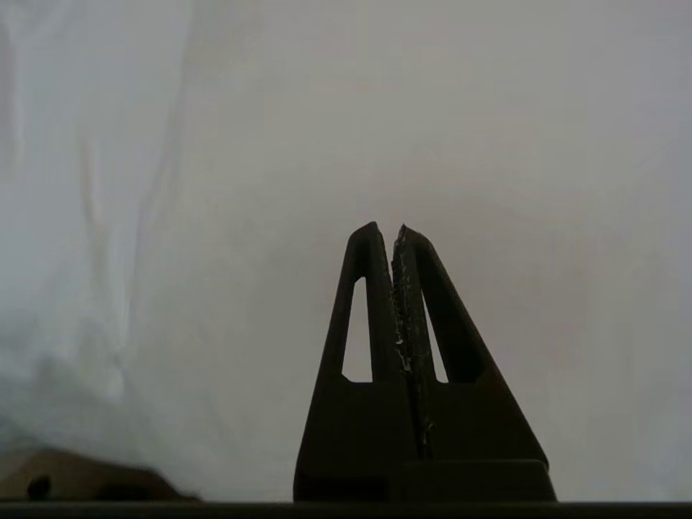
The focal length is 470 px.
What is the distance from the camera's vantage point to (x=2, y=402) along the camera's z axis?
348mm

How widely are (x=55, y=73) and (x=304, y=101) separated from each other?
17.3 cm

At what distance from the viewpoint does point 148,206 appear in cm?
29.1

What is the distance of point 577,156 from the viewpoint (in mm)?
257

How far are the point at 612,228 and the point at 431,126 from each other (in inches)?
4.57

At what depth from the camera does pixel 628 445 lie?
0.268m

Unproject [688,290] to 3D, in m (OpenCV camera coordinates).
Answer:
(0.194, 0.017, 0.257)

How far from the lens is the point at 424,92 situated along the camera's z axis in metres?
0.262

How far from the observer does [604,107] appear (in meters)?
0.260

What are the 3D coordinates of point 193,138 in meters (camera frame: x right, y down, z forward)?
(-0.093, -0.074, 0.286)

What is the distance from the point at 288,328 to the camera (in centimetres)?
26.3

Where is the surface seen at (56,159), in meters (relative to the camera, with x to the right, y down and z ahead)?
(-0.182, -0.063, 0.295)

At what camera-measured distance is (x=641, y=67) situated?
0.869 feet

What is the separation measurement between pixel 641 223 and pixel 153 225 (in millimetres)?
286

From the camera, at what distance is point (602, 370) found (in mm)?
261

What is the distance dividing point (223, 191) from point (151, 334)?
0.094 m

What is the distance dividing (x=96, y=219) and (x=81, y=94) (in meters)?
0.085

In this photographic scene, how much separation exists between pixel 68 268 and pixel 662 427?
37.0 centimetres
